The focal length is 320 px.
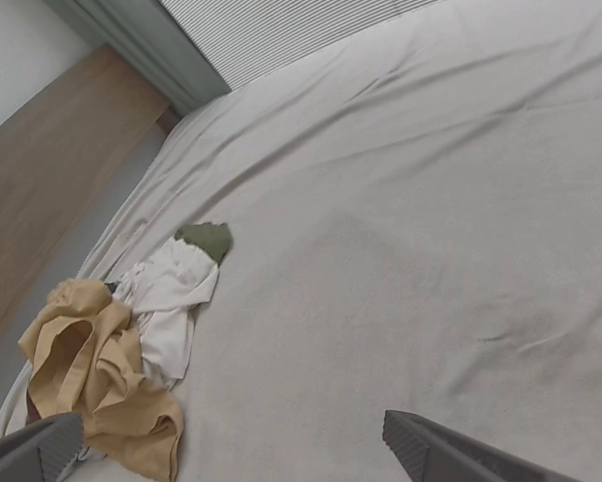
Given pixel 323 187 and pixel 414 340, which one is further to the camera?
pixel 323 187

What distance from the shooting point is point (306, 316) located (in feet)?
1.202

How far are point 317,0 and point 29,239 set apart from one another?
1.207m

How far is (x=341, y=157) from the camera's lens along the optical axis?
52.4cm

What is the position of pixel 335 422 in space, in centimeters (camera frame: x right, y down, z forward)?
(3.6, 16.3, 27.3)

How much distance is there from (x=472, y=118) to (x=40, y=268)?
42.61 inches

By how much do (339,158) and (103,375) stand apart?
1.540ft

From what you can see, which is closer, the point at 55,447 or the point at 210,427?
the point at 55,447

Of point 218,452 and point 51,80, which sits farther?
point 51,80

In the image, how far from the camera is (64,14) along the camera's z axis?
0.941 m

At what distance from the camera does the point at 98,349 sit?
358 mm

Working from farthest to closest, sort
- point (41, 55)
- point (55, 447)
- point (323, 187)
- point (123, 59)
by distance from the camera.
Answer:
point (123, 59) → point (41, 55) → point (323, 187) → point (55, 447)

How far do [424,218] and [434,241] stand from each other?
3.7 centimetres

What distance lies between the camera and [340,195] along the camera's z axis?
46.7cm

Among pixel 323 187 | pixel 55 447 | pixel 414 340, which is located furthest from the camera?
pixel 323 187

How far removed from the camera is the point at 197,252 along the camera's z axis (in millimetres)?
493

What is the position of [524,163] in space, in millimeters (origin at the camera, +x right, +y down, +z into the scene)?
(259, -88, 343)

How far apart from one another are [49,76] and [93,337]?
1.129 m

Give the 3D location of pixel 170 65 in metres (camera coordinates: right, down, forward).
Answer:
(-0.486, -0.697, 1.116)

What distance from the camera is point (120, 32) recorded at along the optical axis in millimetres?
998

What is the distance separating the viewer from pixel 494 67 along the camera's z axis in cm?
47.7

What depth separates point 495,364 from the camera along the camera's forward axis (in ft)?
0.788

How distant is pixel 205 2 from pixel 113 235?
0.930 meters
